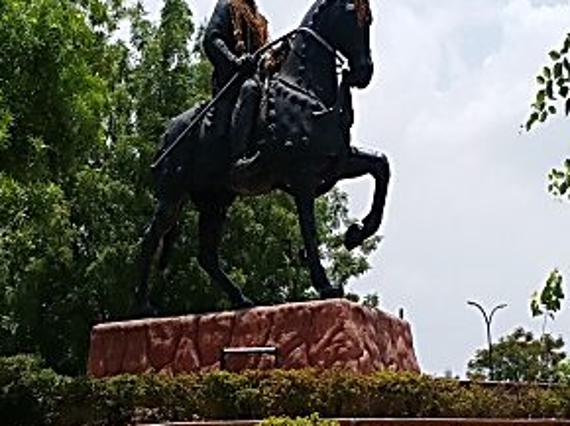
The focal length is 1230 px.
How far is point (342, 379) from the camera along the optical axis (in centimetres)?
1186

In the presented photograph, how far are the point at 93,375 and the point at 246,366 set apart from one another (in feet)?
8.38

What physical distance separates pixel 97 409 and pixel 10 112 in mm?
4576

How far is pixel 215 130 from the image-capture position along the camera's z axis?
15110 mm

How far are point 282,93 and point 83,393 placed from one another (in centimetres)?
413

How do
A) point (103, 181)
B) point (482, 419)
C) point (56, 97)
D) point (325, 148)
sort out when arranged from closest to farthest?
point (482, 419) → point (325, 148) → point (56, 97) → point (103, 181)

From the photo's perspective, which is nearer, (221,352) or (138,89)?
(221,352)

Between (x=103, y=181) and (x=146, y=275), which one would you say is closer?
(x=146, y=275)

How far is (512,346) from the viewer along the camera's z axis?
49.1 meters

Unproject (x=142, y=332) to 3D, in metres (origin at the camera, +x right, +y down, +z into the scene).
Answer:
(-1.76, 1.48, 15.06)

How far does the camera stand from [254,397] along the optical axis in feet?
39.1

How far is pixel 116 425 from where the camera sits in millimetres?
12922

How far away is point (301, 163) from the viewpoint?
14018mm

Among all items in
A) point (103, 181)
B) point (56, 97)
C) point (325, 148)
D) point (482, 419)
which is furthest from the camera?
point (103, 181)

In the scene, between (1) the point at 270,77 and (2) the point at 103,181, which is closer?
(1) the point at 270,77

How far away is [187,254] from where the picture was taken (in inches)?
1030

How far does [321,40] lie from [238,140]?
4.97 feet

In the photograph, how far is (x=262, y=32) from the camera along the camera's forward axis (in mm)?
15415

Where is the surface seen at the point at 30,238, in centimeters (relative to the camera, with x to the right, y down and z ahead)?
(-554, 55, 2656)

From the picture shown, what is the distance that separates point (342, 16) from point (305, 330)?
3594 mm

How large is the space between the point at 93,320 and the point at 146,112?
16.1 feet

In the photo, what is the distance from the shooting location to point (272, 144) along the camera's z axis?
1416cm

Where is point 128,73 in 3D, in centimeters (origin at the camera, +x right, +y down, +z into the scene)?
(-366, -326, 2884)
